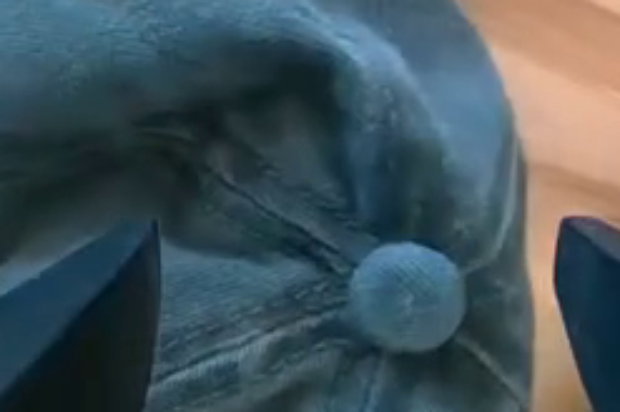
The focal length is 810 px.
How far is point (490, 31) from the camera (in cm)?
18.1
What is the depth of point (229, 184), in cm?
13.6
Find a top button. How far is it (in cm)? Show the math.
Pixel: (407, 295)
Opposite edges: (350, 297), (465, 297)
Size in the image = 465 − 350 = 115 px
Real size ≈ 1.9 cm
Depth = focal length × real size / size in the image = 810 × 1.9 / 115 = 13.4 cm
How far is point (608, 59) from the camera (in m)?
0.18
